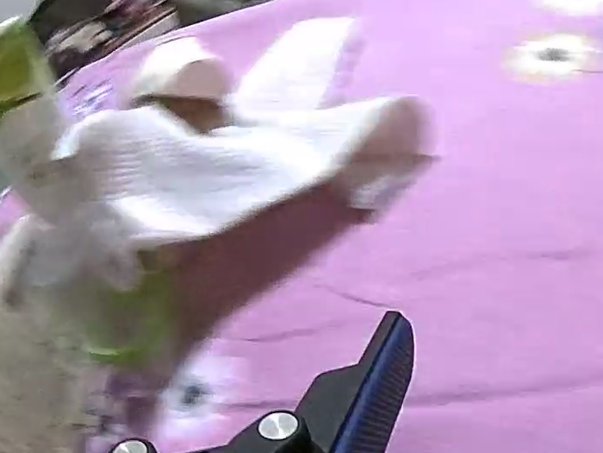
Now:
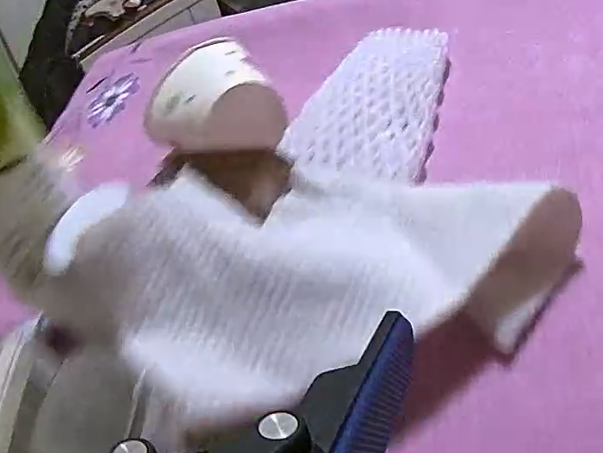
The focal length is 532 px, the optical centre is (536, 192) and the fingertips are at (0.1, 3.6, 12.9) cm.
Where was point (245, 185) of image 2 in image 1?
[194, 116]
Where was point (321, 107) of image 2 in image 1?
[256, 77]
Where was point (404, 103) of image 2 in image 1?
[317, 67]
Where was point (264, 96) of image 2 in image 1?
[214, 67]
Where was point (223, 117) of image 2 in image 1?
[181, 79]
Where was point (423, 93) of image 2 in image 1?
[333, 61]
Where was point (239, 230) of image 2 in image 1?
[186, 133]
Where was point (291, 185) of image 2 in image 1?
[228, 121]
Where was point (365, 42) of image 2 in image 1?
[294, 30]
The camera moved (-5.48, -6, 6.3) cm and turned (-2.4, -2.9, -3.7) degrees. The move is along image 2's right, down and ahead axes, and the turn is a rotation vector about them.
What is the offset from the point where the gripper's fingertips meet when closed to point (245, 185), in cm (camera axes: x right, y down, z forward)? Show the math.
Match in image 1: (194, 116)
Lens distortion: too large to triangulate
Depth by eye ≈ 19.9 cm
Right of the camera ≈ -12.2 cm
Down from the camera ≈ -0.3 cm
From the fingertips = (right, down, depth) - fingertips = (-12.2, -0.3, 19.9) - (0.1, 3.6, 12.9) = (-12.3, -3.9, 7.0) cm
If I closed now, would that point be between the fingertips? no
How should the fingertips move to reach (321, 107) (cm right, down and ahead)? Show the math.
Match in image 1: (256, 77)
Lens distortion: too large to triangulate
Depth by eye ≈ 26.7 cm
Right of the camera ≈ -11.5 cm
Down from the camera ≈ -4.6 cm
From the fingertips = (right, down, depth) - fingertips = (-11.5, -4.6, 26.7) - (0.1, 3.6, 12.9) = (-11.6, -8.2, 13.8) cm
If I closed now, would that point be between the fingertips? no
